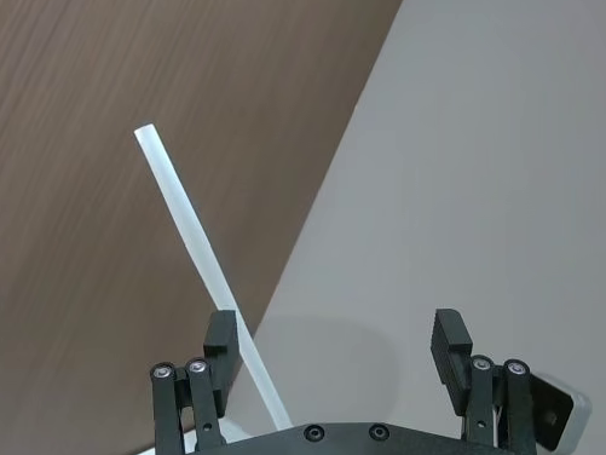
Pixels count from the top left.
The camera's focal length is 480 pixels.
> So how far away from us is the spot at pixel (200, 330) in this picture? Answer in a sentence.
The spot at pixel (200, 330) has a depth from the camera of 26.0 inches.
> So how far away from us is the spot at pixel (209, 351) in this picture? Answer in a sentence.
The spot at pixel (209, 351) has a depth from the camera of 6.5 inches.
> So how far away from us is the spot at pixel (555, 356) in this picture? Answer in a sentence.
The spot at pixel (555, 356) has a depth from the camera of 25.7 inches.
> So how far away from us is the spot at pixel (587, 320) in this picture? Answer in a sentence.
The spot at pixel (587, 320) has a depth from the camera of 25.2 inches.
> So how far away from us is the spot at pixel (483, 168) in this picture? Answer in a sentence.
The spot at pixel (483, 168) has a depth from the camera of 28.7 inches.
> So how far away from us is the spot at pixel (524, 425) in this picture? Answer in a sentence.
The spot at pixel (524, 425) has a depth from the camera of 5.5 inches.
